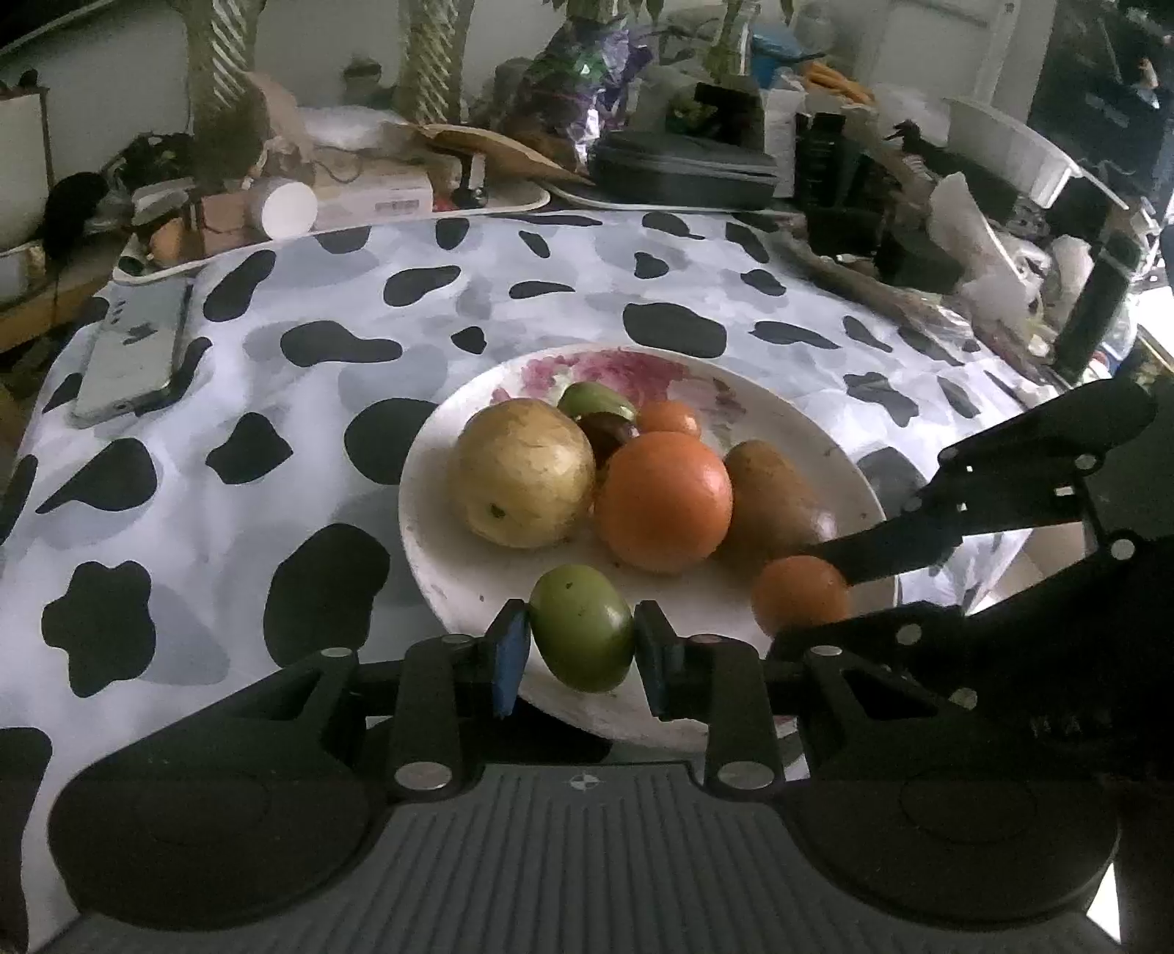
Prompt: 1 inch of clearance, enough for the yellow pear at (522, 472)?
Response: Nope.

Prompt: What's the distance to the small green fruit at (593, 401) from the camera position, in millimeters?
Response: 244

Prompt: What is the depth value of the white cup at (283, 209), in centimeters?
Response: 35.8

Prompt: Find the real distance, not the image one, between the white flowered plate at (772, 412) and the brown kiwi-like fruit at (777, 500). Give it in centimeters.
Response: 8.2

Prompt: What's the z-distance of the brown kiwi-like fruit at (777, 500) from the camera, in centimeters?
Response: 20.1

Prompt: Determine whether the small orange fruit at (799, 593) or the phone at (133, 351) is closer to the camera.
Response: small orange fruit

